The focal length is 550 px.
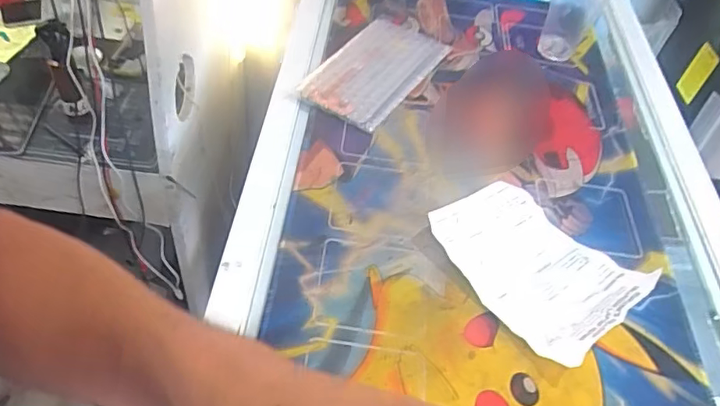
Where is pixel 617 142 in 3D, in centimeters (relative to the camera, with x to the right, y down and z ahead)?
(24.2, -5.6, 53.8)

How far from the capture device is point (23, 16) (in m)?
1.07

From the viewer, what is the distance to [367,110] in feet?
1.65

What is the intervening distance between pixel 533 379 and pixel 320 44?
1.297 feet

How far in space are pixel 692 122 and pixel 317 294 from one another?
0.79 m

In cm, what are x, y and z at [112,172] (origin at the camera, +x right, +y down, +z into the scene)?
(-37.8, -4.7, 82.2)

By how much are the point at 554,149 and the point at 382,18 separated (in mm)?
239

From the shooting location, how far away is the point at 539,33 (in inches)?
25.24

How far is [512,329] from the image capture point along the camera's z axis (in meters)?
0.37

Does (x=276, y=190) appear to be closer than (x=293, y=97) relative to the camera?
Yes

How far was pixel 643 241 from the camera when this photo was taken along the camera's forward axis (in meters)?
0.46

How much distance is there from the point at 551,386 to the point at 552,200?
170 mm

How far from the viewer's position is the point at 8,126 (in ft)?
3.96

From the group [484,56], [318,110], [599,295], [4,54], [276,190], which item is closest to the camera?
[599,295]

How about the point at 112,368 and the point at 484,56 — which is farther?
the point at 484,56

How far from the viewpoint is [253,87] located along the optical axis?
3.857 ft

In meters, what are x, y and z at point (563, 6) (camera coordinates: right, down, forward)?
(0.232, -0.224, 0.657)

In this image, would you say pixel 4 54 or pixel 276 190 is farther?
pixel 4 54

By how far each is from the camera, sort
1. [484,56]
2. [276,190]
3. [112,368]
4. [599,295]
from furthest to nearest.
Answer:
[484,56] > [276,190] > [599,295] > [112,368]

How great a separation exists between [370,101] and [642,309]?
0.28 meters

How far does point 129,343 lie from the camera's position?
0.22 m

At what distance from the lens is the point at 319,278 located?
0.39 metres

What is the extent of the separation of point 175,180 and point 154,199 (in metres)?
0.06
